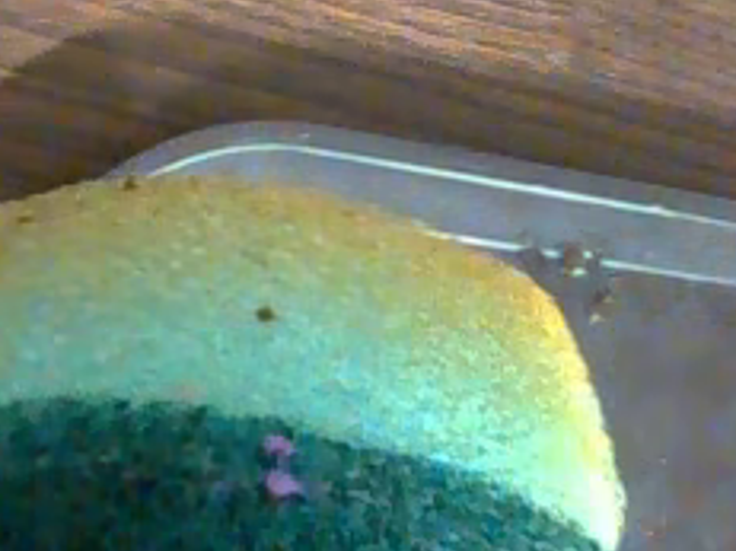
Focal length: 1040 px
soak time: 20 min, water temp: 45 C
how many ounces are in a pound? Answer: There are 16 ounces in a pound.
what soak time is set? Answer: 20 min
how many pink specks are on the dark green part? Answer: Two pink specks
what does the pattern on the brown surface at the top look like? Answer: It has streaky wood grain running across it.
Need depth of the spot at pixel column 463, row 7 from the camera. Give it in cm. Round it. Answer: About 19 cm
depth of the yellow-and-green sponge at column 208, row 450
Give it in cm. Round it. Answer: About 7 cm
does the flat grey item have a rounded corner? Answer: Yes, its corner at the upper left is rounded.
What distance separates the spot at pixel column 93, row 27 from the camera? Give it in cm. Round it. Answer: About 17 cm
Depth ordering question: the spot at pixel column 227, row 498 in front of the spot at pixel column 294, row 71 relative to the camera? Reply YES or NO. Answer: YES
